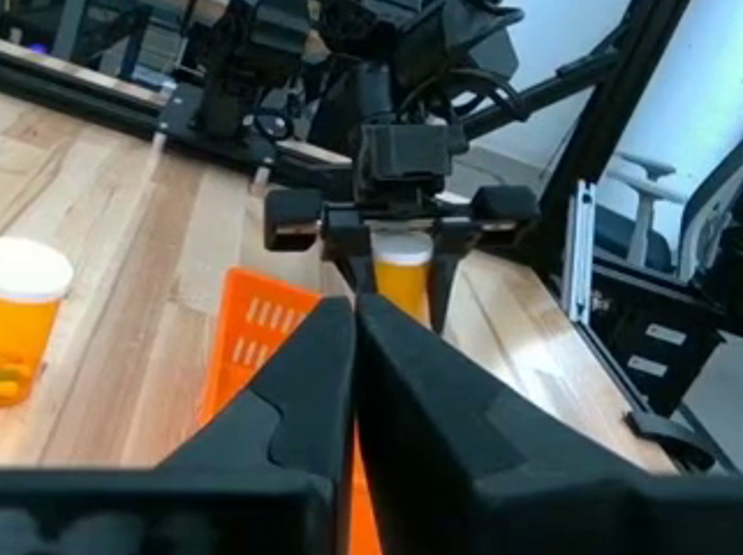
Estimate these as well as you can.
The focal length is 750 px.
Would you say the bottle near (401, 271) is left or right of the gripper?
right
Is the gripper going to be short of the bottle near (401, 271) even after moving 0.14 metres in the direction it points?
yes
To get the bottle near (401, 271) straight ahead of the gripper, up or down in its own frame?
down
